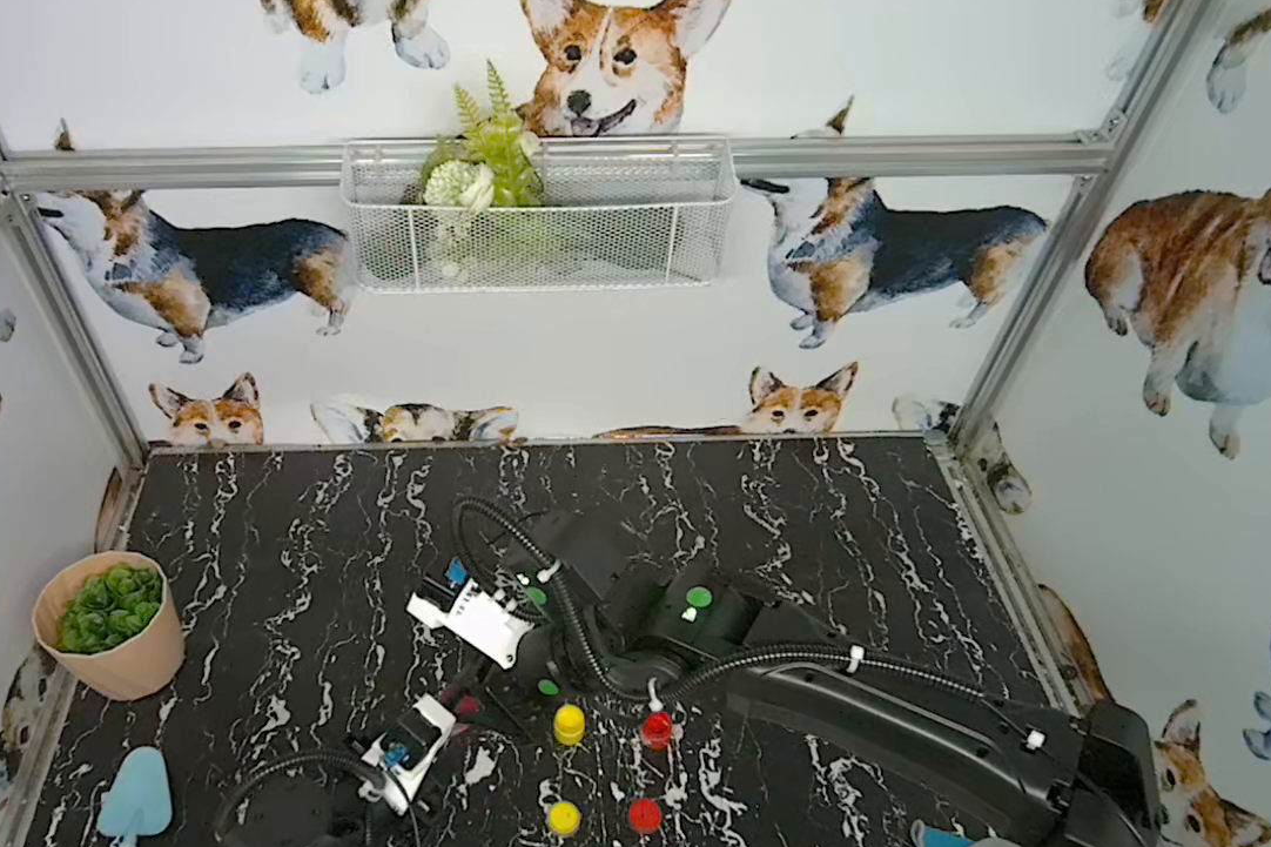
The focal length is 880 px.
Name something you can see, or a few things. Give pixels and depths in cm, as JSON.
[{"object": "white wire mesh basket", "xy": [656, 209], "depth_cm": 86.3}, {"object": "green moss plant", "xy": [114, 603], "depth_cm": 92.7}, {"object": "beige paper plant pot", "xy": [127, 669], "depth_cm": 90.5}, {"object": "green fern plant", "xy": [491, 161], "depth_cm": 84.0}]
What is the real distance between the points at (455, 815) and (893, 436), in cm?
82.7
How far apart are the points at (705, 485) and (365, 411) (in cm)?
49.0
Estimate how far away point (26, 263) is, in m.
1.00
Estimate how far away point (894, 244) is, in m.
1.06
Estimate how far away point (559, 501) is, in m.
1.18
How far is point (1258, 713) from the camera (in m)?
0.81
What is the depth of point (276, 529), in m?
1.16
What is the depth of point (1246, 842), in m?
0.82
